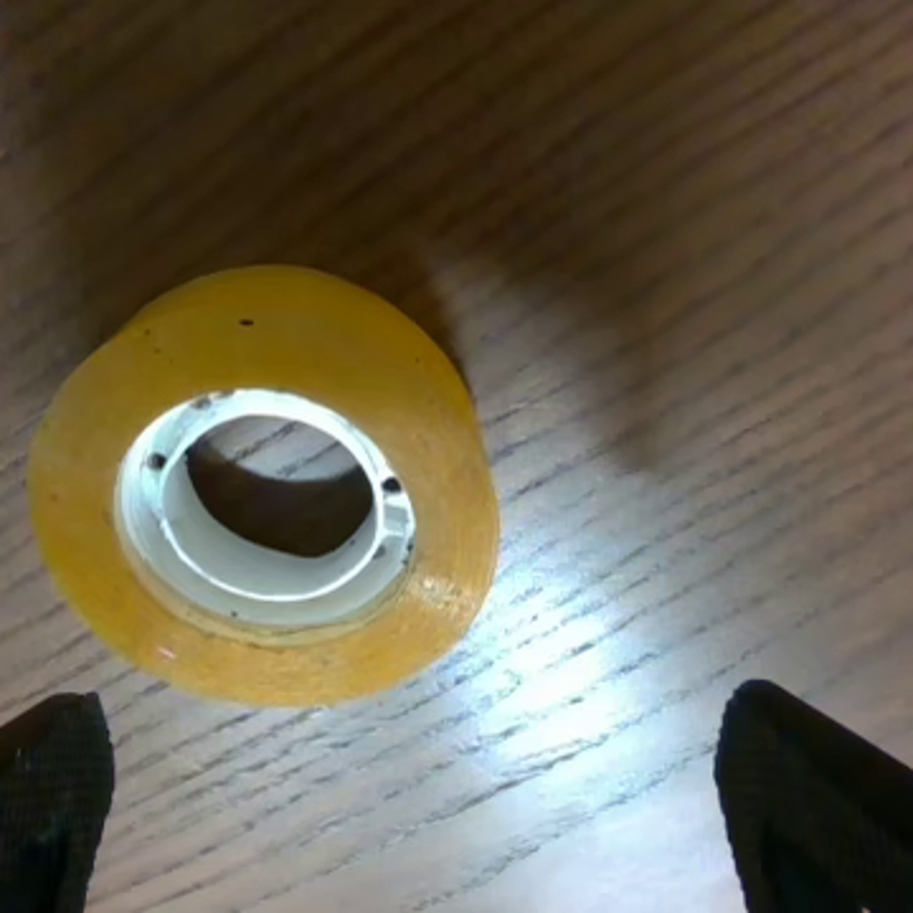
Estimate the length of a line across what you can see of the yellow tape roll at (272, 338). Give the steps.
True size ≈ 5.4 cm
Edges: (41, 546), (479, 437)
Size in the image = √((479 - 41)² + (546 - 437)²) = 451 px
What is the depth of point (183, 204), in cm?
10.0
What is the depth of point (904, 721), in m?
0.136
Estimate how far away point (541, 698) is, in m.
0.132
